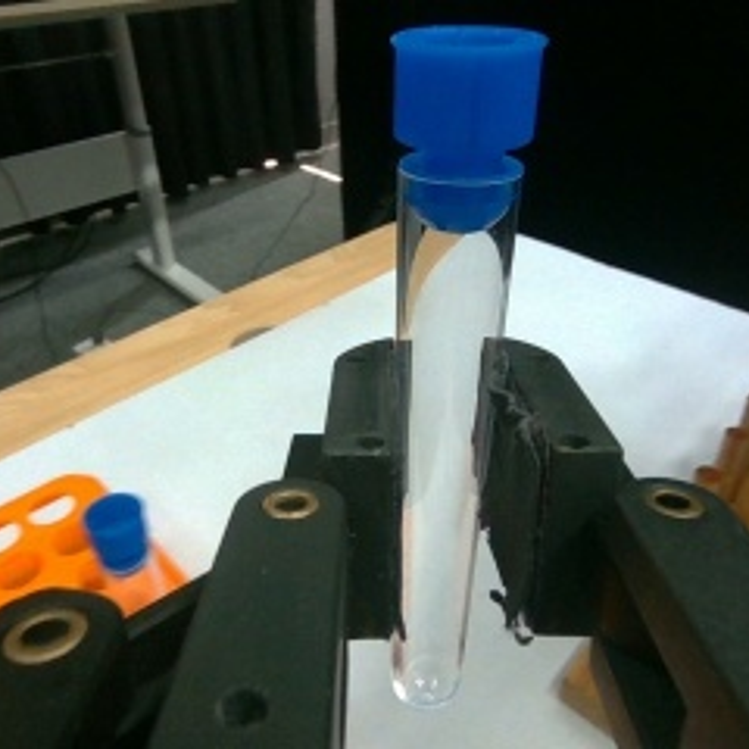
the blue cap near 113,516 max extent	0.8 inches
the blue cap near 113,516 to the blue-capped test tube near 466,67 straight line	6.3 inches
